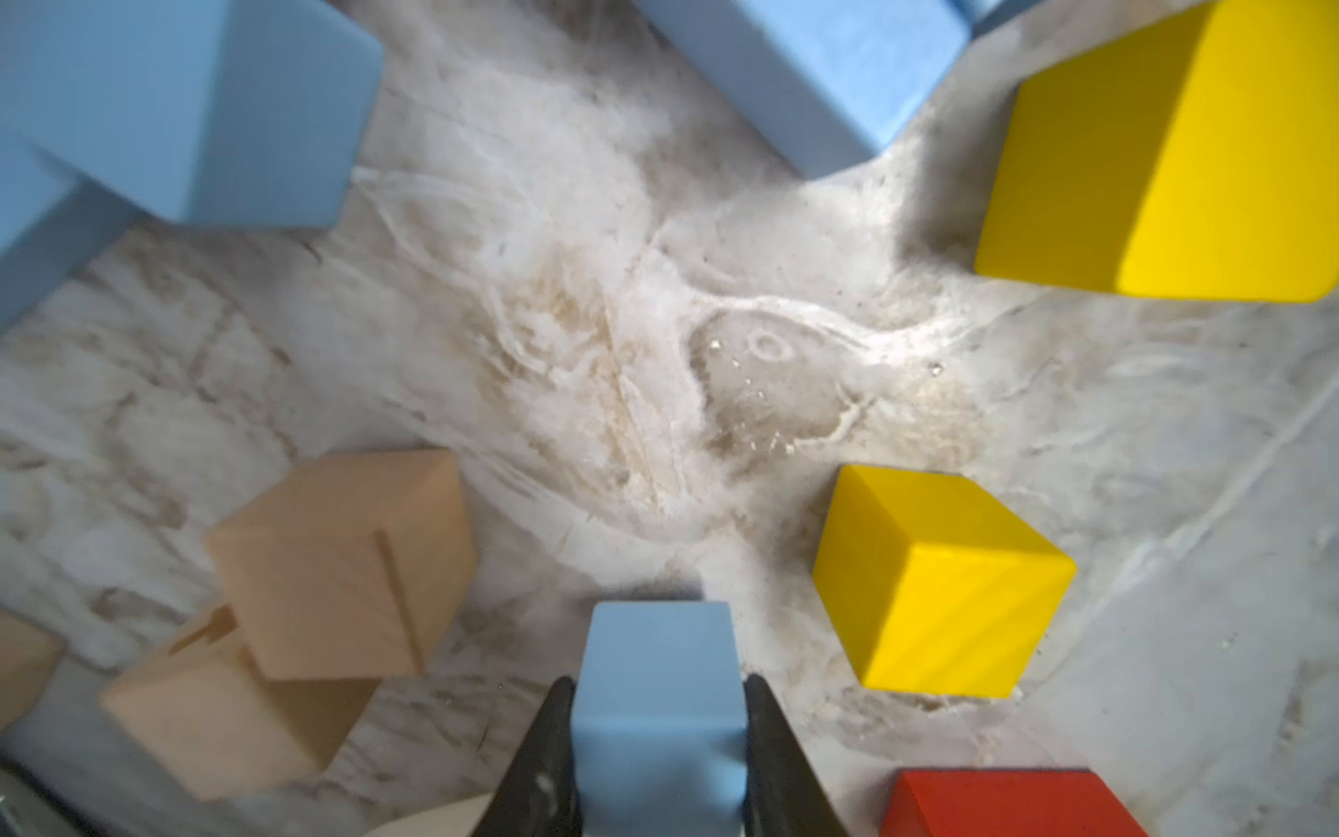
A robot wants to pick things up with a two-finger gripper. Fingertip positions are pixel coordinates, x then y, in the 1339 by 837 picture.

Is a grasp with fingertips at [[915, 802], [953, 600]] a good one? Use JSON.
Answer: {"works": false, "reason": "finger_hits_object"}

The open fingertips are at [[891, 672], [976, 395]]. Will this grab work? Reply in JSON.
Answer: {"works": true}

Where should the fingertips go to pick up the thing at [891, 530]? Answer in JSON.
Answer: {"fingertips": [[817, 670], [930, 379]]}

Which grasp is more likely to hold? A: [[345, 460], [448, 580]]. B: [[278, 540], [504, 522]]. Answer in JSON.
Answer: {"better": "B", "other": "too_narrow"}

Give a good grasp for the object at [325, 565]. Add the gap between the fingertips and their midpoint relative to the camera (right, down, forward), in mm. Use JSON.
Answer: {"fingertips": [[232, 359], [529, 651]], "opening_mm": 80, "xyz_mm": [-54, 18, 97]}

